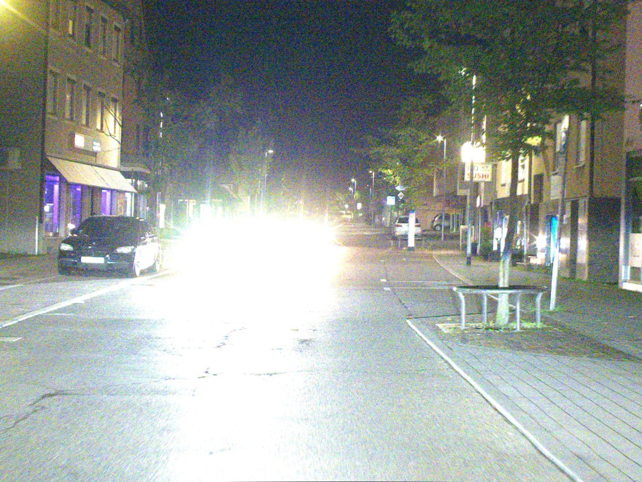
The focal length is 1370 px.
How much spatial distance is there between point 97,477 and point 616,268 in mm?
26055

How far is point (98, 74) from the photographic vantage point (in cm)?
4925

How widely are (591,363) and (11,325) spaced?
27.5ft

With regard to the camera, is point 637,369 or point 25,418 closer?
point 25,418

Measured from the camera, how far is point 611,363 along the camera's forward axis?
14711 millimetres

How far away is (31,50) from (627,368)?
33.2 metres

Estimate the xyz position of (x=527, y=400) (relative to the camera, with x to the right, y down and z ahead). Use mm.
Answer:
(1778, 1364, 11848)

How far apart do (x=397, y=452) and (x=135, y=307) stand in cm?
1448

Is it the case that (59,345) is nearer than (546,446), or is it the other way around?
(546,446)

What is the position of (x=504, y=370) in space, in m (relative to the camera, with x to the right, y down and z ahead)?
(1.90, 1.33, 14.22)

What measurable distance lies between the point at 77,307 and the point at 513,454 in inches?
571

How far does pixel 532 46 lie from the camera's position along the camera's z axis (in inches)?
726

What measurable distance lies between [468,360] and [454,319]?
248 inches

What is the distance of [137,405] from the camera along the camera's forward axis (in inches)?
449

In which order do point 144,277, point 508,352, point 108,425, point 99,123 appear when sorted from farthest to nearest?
point 99,123, point 144,277, point 508,352, point 108,425

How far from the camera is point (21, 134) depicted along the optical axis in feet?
145

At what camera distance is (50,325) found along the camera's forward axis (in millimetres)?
19497

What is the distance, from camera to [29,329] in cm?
1862

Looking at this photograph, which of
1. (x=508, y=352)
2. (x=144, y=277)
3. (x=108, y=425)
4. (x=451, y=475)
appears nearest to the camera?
(x=451, y=475)

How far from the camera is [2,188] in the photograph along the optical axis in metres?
44.1

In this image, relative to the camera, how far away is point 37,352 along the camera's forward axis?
1571 cm

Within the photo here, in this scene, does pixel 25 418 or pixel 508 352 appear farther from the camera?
pixel 508 352

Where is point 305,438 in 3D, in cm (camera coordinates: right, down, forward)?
(-11, 142, 991)
